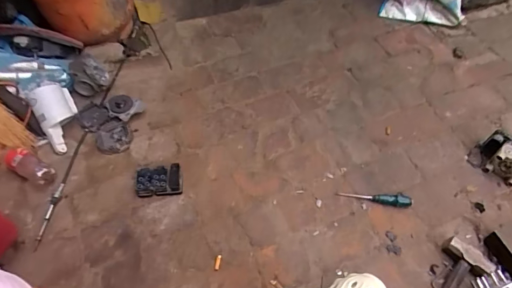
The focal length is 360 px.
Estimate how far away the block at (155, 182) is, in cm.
98.7
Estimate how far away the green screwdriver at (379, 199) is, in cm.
95.3
